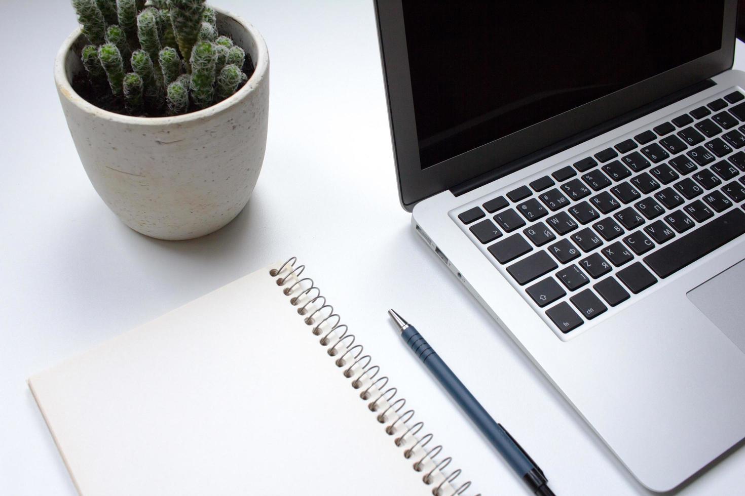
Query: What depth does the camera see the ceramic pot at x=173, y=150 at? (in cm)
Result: 46
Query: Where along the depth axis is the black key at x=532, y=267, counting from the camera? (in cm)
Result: 51
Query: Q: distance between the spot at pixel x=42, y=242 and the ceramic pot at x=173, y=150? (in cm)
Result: 12
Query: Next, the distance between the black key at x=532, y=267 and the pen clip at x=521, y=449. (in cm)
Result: 9
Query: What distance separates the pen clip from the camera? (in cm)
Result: 47
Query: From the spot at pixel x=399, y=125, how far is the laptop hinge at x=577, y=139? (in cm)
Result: 13
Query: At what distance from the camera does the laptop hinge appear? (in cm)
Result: 58
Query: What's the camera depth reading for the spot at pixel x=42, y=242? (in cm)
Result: 54
